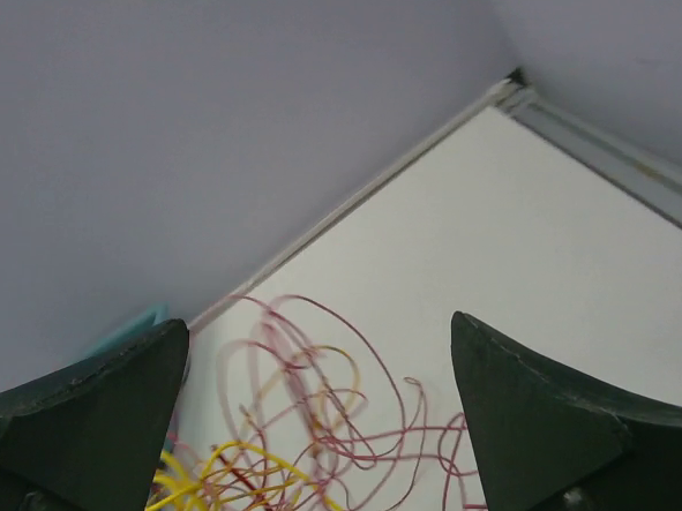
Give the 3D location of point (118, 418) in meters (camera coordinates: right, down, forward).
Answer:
(-0.050, 0.036, 0.099)

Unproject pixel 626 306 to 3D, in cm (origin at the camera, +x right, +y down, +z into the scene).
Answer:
(24.2, 4.3, 38.7)

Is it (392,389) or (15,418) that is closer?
(15,418)

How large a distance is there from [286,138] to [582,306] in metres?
0.45

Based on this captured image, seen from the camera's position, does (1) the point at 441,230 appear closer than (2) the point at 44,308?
Yes

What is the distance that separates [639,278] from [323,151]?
453 mm

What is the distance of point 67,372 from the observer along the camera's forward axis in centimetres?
9.6

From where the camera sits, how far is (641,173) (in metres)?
0.46

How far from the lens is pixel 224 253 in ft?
2.54

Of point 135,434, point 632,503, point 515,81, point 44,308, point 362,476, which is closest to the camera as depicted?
point 632,503

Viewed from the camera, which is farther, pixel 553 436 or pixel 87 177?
pixel 87 177

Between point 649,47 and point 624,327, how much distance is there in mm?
292

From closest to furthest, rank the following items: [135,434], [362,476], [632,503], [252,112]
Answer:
[632,503]
[135,434]
[362,476]
[252,112]

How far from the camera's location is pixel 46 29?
20.82 inches

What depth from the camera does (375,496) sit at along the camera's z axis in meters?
0.41

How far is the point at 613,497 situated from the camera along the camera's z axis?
63mm

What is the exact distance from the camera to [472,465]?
0.38m

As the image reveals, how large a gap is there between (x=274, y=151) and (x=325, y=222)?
0.14m

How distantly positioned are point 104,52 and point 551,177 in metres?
0.55

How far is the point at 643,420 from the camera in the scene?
6.2cm

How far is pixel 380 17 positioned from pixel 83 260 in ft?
1.90

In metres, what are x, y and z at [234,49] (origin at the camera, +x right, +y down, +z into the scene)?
(-0.136, -0.264, 0.584)

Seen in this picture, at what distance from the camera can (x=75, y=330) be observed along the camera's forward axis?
2.655ft
